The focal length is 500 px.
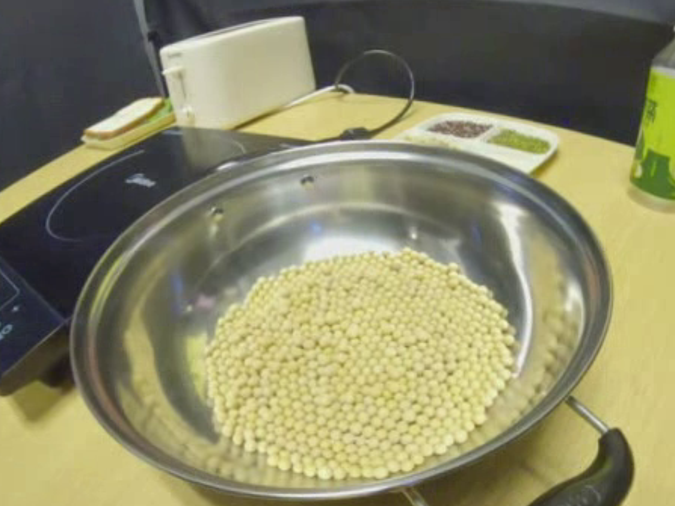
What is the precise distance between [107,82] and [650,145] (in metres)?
0.927

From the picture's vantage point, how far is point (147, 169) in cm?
45.1

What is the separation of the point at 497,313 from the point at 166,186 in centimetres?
30.6

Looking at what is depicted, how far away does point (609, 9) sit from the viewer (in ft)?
1.627

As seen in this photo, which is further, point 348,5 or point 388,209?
point 348,5

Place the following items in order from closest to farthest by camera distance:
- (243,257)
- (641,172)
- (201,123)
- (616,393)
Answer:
(616,393), (243,257), (641,172), (201,123)

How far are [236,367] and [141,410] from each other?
0.067 m

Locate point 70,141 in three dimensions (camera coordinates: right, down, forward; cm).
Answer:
(-58.1, -30.4, 91.7)

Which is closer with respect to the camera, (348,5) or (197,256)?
(197,256)

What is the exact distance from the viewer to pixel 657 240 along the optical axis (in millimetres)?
345

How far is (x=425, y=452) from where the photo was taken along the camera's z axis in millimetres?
204

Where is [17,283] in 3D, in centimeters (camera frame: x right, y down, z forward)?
(-24.9, 1.1, 31.5)

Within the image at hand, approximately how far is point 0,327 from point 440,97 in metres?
0.685

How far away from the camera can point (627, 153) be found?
50.0cm

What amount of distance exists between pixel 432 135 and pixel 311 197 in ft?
0.795

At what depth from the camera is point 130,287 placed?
275mm

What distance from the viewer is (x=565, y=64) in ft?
1.900

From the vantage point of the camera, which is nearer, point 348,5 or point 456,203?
point 456,203

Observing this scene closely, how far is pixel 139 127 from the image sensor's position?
27.14 inches

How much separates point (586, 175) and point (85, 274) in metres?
0.469

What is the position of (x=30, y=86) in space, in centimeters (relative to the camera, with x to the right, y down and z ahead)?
(-68.5, -46.1, 86.1)

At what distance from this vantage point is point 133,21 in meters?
0.793

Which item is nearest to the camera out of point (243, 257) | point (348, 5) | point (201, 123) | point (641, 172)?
point (243, 257)
